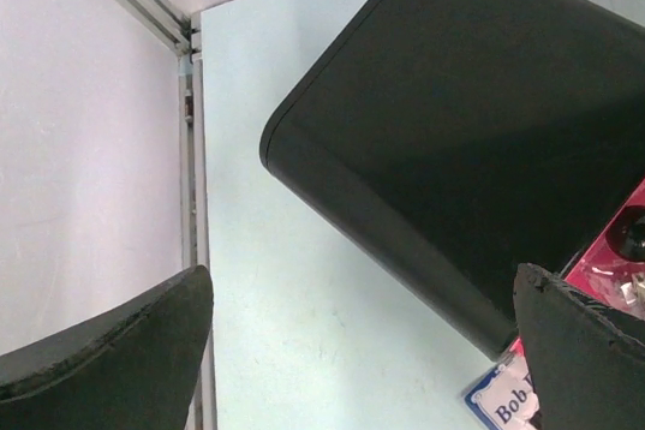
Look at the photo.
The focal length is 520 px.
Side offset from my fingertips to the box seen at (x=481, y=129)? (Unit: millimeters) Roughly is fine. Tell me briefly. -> Something like 63 millimetres right.
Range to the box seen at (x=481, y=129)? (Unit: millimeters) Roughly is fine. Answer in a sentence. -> The depth is 276 millimetres.
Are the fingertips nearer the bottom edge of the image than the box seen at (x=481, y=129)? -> Yes.
